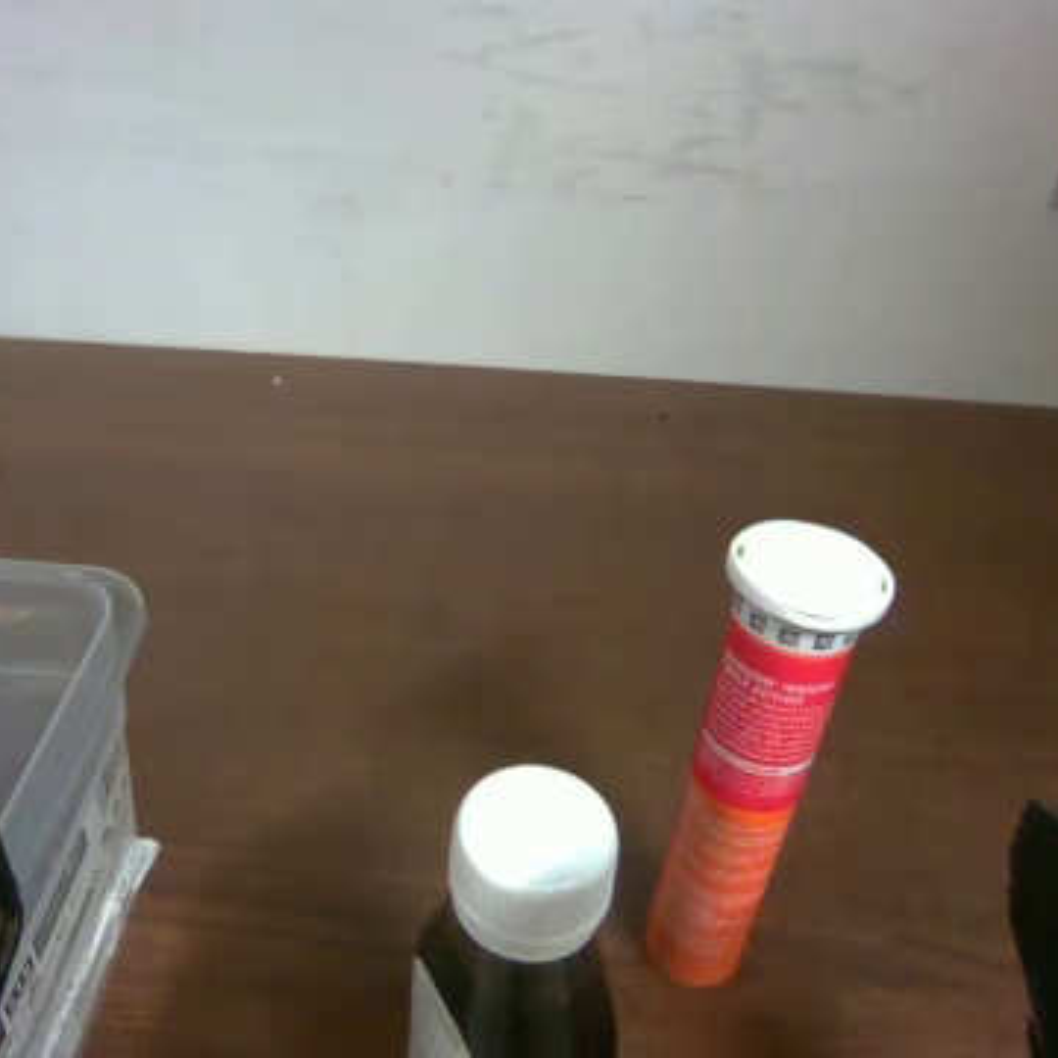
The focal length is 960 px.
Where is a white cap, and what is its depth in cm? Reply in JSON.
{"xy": [536, 836], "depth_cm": 16.4}
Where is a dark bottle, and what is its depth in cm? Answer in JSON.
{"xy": [512, 997], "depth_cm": 16.7}
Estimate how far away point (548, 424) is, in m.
0.560
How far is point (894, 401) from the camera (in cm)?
62.1
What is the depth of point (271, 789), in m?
0.316
